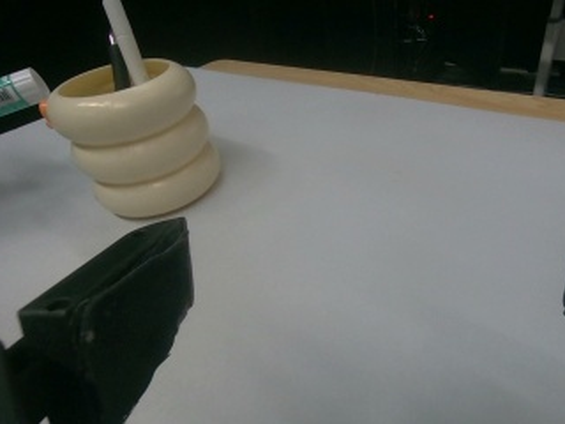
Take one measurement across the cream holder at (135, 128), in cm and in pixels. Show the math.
Actual span ≈ 9.6 cm
Edge pixels: (75, 159), (204, 116)
Span in the image = sqrt((204 - 75)^2 + (159 - 116)^2) = 136 px
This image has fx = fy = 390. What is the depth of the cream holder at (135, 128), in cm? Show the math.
Distance = focal length * actual span / span in the image = 390 * 9.6 / 136 = 27.5 cm
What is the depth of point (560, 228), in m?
0.247
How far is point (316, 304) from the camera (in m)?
0.222
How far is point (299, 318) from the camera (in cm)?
21.6
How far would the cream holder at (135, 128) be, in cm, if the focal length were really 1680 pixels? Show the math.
Distance = focal length * actual span / span in the image = 1680 * 9.6 / 136 = 118.6 cm
